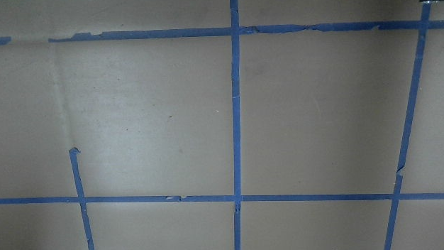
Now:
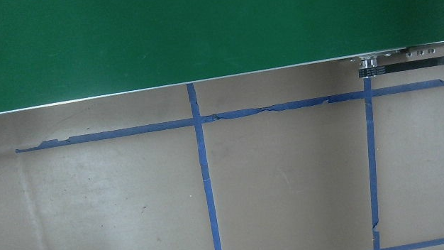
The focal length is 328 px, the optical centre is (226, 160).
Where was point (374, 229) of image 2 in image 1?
[398, 173]
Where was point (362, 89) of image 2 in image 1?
[419, 18]
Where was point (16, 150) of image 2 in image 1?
[49, 40]
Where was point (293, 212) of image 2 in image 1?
[319, 143]
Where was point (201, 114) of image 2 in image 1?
[240, 24]
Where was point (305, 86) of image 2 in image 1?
[357, 6]
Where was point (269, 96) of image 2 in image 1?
[315, 14]
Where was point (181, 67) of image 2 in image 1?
out of view
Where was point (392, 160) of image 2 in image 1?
[434, 102]
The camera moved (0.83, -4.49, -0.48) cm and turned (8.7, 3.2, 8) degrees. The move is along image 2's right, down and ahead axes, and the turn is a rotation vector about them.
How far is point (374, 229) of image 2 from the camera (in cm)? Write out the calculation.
In image 1: (398, 173)
Lens distortion: small
With the camera's turn undone = (398, 173) rotated by (-8.7, -3.2, -8) degrees = (381, 200)
Disparity in y = 200 - 229 = -29 px
Pixels from centre = 200 - 160 = 40 px
Depth = (focal length * move down - pixels from centre * move ahead) / disparity = (328 * (-4.49) - 40 * (-0.48)) / (-29) = (-1472.72 - (-19.2)) / (-29) = -1453.52 / (-29) = 50.1 cm
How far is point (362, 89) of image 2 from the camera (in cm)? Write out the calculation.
In image 1: (419, 18)
Lens distortion: small
With the camera's turn undone = (419, 18) rotated by (-8.7, -3.2, -8) degrees = (369, 55)
Disparity in y = 55 - 89 = -34 px
Pixels from centre = 55 - 160 = -105 px
Depth = (focal length * move down - pixels from centre * move ahead) / disparity = (328 * (-4.49) - (-105) * (-0.48)) / (-34) = (-1472.72 - 50.4) / (-34) = -1523.12 / (-34) = 44.8 cm
